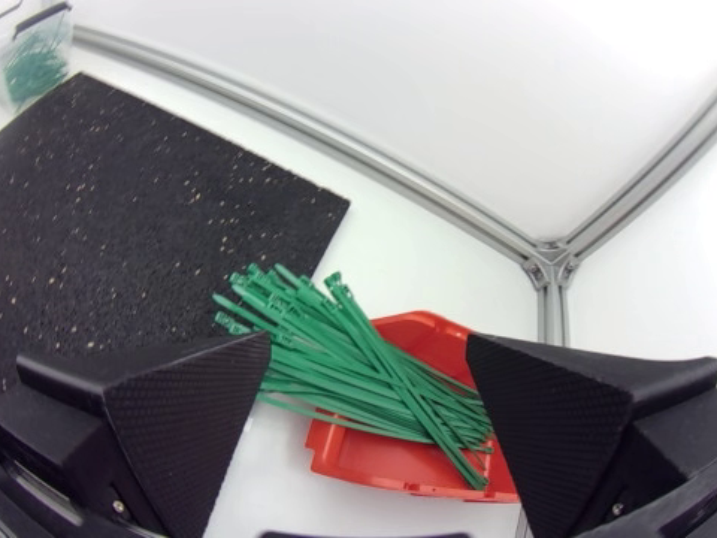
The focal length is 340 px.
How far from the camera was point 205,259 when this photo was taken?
0.341 metres

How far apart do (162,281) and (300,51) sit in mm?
380

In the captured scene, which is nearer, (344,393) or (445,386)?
(344,393)

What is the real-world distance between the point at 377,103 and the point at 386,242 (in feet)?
0.699

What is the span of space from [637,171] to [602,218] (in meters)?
0.101

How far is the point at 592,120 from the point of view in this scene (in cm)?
36.2

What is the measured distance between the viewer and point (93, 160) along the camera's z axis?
33.7 centimetres

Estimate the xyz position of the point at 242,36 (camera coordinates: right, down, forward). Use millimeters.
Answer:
(-192, -370, 431)

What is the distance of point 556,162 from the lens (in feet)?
1.420

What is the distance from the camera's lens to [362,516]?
27.1 cm

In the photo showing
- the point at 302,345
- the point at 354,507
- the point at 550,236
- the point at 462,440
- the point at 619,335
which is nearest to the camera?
the point at 302,345

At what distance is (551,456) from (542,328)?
1.616 ft

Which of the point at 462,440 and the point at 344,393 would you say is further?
the point at 462,440

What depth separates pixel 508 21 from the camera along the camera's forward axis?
0.312 metres

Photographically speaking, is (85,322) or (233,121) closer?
(85,322)

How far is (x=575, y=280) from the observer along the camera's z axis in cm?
49.4

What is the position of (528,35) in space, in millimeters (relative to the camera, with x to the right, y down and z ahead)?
(214, -296, 316)

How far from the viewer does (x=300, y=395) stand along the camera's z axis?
24.0 cm

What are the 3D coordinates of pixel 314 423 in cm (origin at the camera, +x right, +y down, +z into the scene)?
(-3.7, 12.9, 26.1)

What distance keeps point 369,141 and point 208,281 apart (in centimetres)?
33.0

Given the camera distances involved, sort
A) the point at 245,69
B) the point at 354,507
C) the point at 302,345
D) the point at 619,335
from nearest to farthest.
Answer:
the point at 302,345 → the point at 354,507 → the point at 619,335 → the point at 245,69

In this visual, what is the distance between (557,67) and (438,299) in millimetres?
359

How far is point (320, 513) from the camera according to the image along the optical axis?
0.857ft
